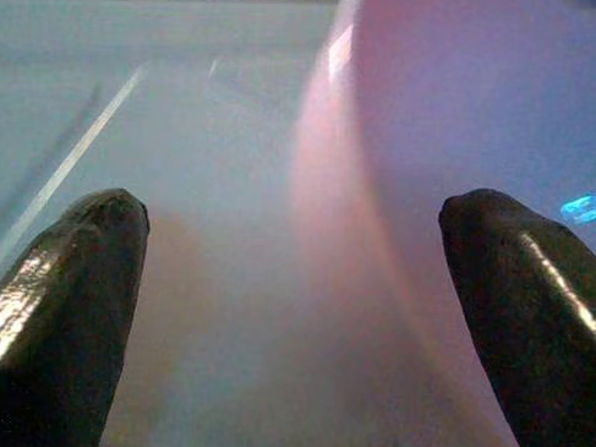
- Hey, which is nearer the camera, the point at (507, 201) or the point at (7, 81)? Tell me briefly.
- Closer: the point at (507, 201)
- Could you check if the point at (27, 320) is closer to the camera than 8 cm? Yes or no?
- Yes.
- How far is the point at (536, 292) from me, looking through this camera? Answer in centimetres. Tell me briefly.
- I'd say 7.0 cm.
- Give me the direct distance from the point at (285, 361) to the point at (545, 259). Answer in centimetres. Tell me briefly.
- roughly 6.4 cm
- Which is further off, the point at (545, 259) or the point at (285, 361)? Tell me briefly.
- The point at (285, 361) is the farther one.
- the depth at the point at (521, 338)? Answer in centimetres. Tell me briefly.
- 7.2 cm.
